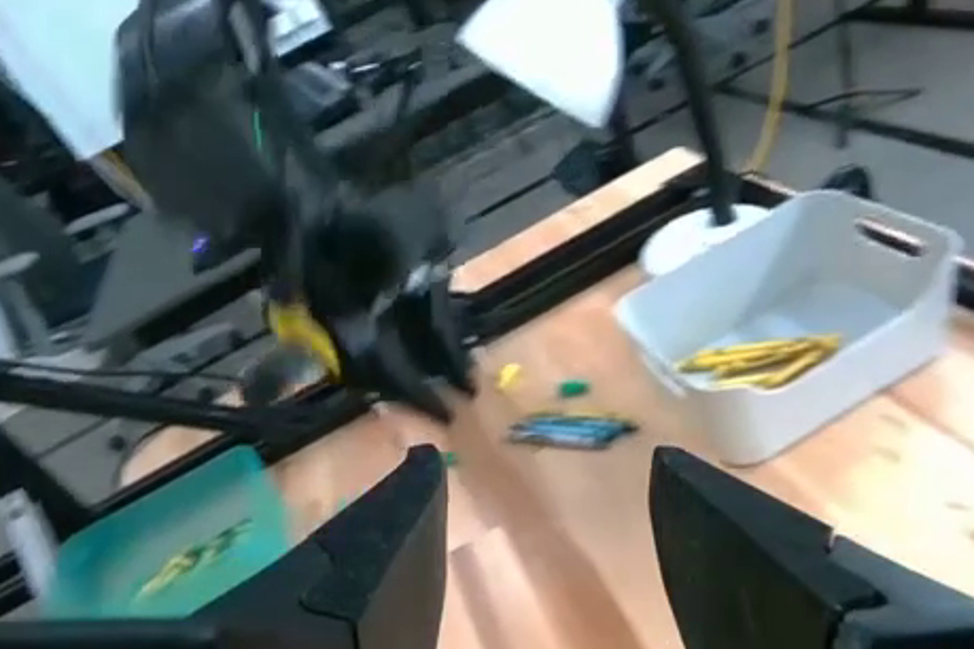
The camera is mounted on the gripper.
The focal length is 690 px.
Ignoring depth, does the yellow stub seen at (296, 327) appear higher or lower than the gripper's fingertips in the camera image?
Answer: higher
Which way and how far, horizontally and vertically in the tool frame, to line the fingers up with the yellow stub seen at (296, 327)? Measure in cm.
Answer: left: 11.9 centimetres / down: 6.0 centimetres
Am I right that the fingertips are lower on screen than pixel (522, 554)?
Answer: no
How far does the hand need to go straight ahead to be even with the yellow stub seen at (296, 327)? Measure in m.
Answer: 0.258 metres
